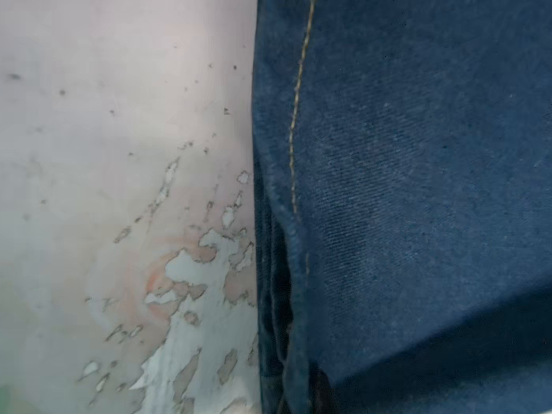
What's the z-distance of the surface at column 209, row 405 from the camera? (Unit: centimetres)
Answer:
Approximately 10.3 cm.
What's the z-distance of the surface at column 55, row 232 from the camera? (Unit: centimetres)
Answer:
Approximately 10.1 cm.
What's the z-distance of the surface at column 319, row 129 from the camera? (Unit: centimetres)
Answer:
Approximately 9.0 cm.
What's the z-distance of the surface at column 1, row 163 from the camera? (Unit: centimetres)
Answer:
Approximately 10.1 cm.
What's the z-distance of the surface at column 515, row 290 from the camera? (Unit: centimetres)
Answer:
Approximately 9.5 cm.
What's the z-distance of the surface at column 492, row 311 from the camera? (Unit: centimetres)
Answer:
Approximately 9.6 cm.
